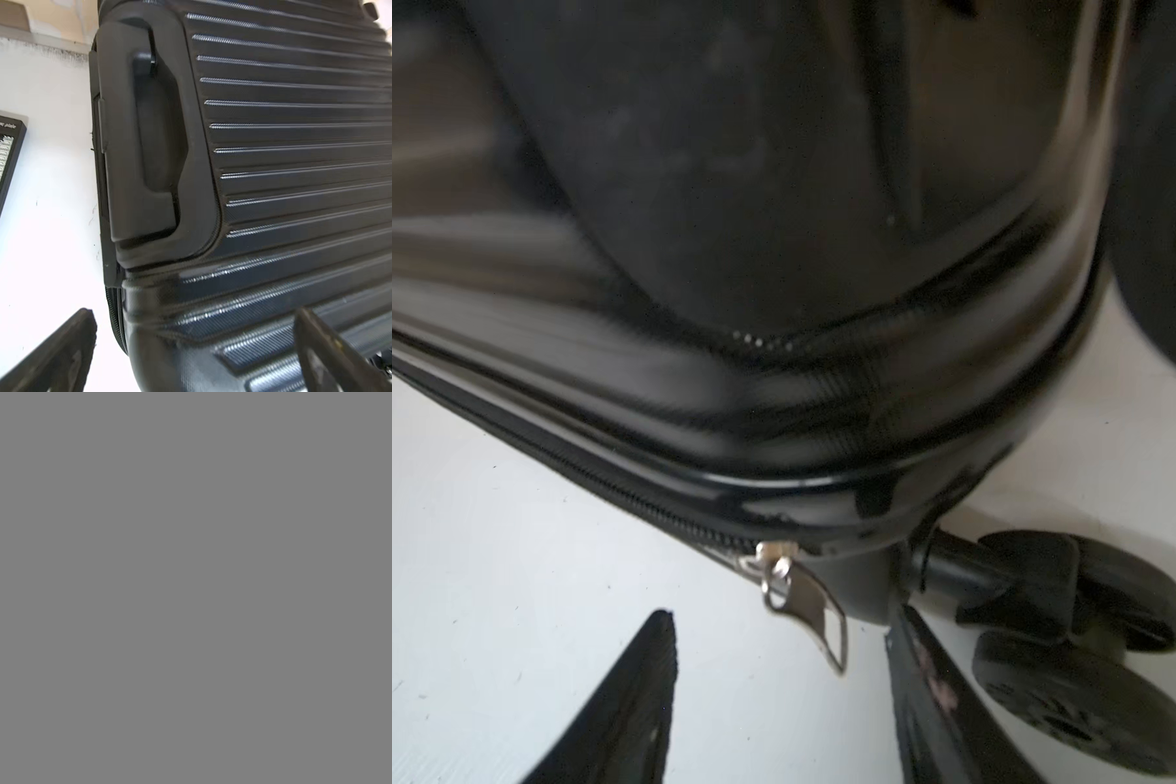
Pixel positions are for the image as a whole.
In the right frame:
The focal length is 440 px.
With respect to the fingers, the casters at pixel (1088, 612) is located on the right.
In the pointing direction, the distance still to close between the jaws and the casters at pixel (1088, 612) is 2.4 cm.
